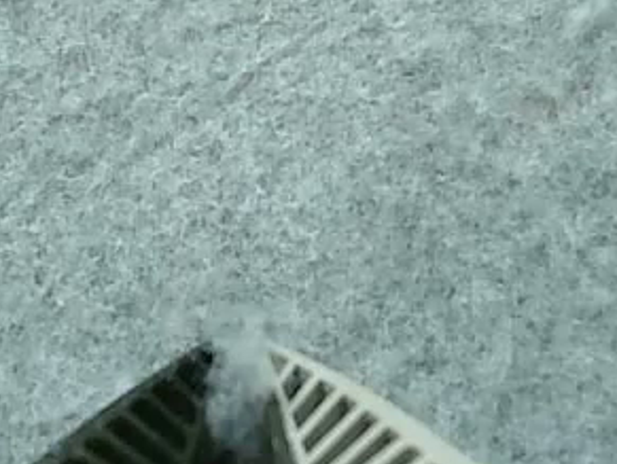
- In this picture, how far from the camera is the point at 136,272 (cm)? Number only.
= 16.6
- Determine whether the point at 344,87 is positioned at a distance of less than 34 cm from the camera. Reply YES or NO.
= YES
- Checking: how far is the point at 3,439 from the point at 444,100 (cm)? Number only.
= 9.4
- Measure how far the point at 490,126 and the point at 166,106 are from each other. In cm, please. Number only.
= 5.8
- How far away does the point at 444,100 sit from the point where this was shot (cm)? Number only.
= 15.8
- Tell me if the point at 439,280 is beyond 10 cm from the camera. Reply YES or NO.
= YES
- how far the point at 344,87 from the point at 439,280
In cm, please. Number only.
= 3.7
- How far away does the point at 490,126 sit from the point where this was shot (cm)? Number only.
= 15.5
